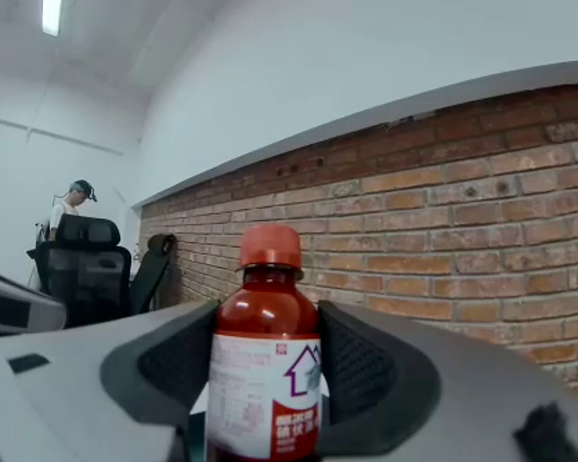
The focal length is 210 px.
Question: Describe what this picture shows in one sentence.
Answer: A reddish-brown bottle with a red cap and a white label stands between dark gripper fingers over a pale surface, with a brick wall, office chairs and a person in a cap in the background.

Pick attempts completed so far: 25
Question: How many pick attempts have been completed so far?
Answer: 25 pick attempts

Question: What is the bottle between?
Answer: The bottle is between the two dark fingers of the gripper.

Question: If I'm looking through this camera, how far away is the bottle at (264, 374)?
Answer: 7.9 centimeters.

